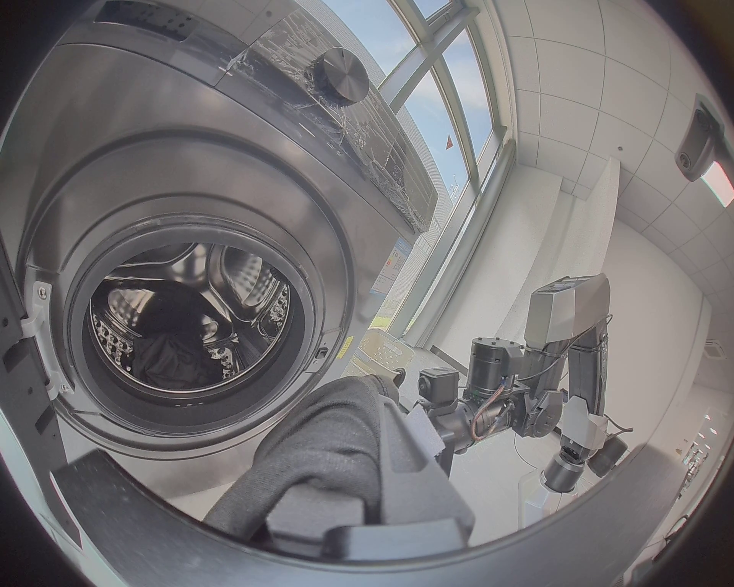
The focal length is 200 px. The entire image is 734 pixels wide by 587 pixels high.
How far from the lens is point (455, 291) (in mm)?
2143

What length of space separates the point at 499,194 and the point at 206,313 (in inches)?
107.20

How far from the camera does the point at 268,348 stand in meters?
0.345

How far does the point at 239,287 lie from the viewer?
1.510 ft

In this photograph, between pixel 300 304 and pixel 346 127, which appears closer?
pixel 346 127

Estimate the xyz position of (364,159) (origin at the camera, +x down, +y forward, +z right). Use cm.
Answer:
(-14.8, 19.2, -0.2)

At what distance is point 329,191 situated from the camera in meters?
0.192

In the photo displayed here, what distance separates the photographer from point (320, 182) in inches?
7.06

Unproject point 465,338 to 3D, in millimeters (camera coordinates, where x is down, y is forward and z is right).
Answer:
(511, 2096, 1141)

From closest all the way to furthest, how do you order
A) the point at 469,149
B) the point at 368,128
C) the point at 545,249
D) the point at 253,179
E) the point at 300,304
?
the point at 253,179 < the point at 368,128 < the point at 300,304 < the point at 469,149 < the point at 545,249

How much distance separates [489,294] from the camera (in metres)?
1.976

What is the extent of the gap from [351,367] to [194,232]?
0.666 meters

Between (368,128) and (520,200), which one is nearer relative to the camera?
(368,128)

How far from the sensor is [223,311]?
0.445 m

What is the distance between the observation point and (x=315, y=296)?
0.862 ft

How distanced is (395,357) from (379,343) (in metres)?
0.110

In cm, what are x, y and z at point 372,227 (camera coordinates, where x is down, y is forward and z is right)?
(-9.2, 26.5, 0.9)

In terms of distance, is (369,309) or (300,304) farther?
(369,309)

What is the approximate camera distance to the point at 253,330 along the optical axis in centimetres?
50.3

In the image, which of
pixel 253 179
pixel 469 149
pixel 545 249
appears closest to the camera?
pixel 253 179

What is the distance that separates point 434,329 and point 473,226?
125.1cm

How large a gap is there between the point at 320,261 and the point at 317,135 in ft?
0.471

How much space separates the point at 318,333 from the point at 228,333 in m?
0.364
